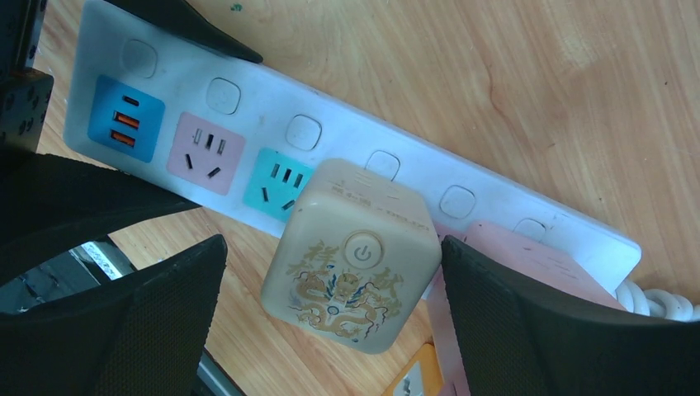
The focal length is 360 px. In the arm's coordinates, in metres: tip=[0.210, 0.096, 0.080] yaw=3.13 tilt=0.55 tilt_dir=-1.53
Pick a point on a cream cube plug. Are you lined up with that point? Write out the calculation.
Cream cube plug: at (351, 256)
Going straight down, the gripper lands at: (332, 242)
Gap right in the image ≈ 0.008 m
Gap up in the image ≈ 0.005 m, after correcting for the viewing angle (in raw pixels, the point is below the landing spot)
Image right, in the arm's axes = (cos(yaw), sin(yaw)) = (cos(3.13), sin(3.13)) = (-1.000, 0.012)
Image up, in the arm's axes = (-sin(yaw), cos(yaw)) = (-0.012, -1.000)
Move = gap right × image right + gap up × image up = 0.008 × (-1.000, 0.012) + 0.005 × (-0.012, -1.000) = (-0.008, -0.005) m
Goal = tip + move = (0.210, 0.096) + (-0.008, -0.005) = (0.202, 0.091) m
Distance to move = √((-0.008)² + (-0.005)²) = 0.009 m
Lined up (within 0.02 m)? 0.009 < 0.02, so yes
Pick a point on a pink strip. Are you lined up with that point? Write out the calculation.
Pink strip: at (528, 264)
Going straight down, the gripper lands at: (332, 242)
Gap right in the image ≈ 0.080 m
Gap up in the image ≈ -0.006 m
Image right, in the arm's axes = (cos(yaw), sin(yaw)) = (cos(3.13), sin(3.13)) = (-1.000, 0.012)
Image up, in the arm's axes = (-sin(yaw), cos(yaw)) = (-0.012, -1.000)
Move = gap right × image right + gap up × image up = 0.080 × (-1.000, 0.012) + (-0.006) × (-0.012, -1.000) = (-0.080, 0.007) m
Goal = tip + move = (0.210, 0.096) + (-0.080, 0.007) = (0.130, 0.103) m
Distance to move = √((-0.080)² + 0.007²) = 0.080 m
Lined up (within 0.02 m)? 0.080 ≥ 0.02, so no
